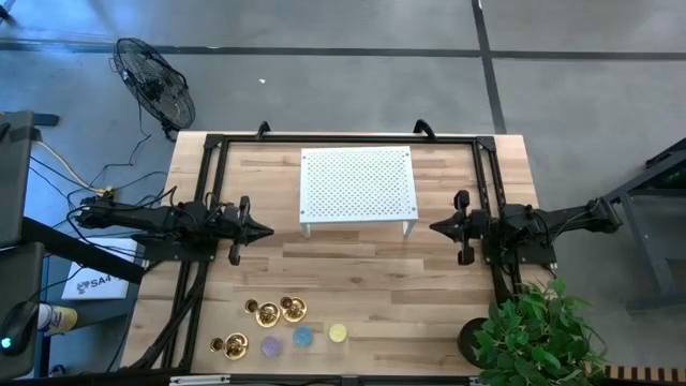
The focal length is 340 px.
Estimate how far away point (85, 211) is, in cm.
88.9
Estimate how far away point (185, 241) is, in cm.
90.9
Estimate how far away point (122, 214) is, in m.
0.849
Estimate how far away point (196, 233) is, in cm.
85.9
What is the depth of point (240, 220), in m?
0.888
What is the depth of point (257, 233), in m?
0.881
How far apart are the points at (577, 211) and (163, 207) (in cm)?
104.8
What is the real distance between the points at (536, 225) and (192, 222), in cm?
82.9
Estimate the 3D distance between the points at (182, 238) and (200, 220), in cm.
15.1
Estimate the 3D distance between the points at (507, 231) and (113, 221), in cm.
100.7
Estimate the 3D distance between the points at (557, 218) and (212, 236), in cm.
87.4
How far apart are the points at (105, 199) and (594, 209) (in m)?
1.235
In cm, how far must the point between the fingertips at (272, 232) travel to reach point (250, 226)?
6.0
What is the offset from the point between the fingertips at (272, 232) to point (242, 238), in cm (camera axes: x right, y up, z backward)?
-6.7, -1.1, 4.2
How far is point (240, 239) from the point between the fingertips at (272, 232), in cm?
8.4
